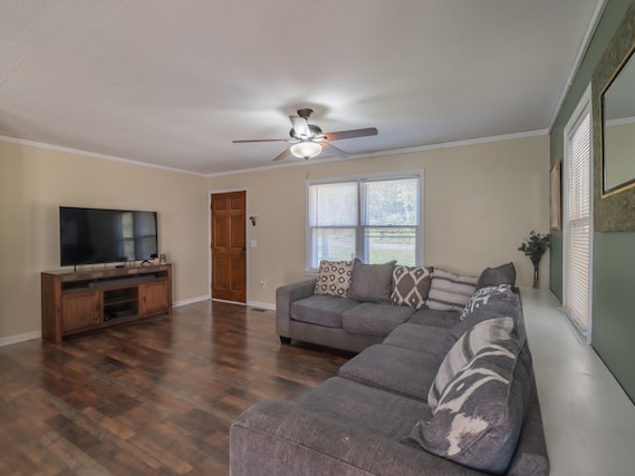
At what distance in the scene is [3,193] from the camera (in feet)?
12.3

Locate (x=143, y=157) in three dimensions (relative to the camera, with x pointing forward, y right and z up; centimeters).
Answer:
(477, -259, 119)

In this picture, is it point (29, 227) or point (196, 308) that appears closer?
point (29, 227)

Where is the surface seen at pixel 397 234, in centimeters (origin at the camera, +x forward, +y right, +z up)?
(437, 109, 5)

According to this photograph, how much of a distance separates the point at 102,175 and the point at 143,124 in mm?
1874

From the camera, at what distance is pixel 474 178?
3.89m

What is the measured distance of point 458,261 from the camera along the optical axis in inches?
157

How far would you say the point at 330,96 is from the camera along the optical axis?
104 inches

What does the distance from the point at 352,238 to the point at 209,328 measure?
236cm

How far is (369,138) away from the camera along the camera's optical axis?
383 cm

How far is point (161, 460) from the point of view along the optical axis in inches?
73.1

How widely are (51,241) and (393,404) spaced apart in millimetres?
4665

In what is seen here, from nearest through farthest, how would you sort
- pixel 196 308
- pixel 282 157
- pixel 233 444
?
pixel 233 444 → pixel 282 157 → pixel 196 308

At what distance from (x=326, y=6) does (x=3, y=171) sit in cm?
430

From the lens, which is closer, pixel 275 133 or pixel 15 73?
pixel 15 73

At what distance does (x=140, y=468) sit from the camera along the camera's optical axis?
179cm

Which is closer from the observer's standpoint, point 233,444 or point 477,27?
point 233,444

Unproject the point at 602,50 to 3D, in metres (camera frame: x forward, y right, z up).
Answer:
(1.56, 1.37, 0.90)

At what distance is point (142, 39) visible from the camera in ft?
6.05

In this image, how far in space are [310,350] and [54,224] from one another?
3.69m

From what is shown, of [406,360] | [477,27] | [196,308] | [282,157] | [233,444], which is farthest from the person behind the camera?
[196,308]

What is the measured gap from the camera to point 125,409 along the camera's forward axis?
2391mm

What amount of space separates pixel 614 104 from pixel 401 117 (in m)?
1.98
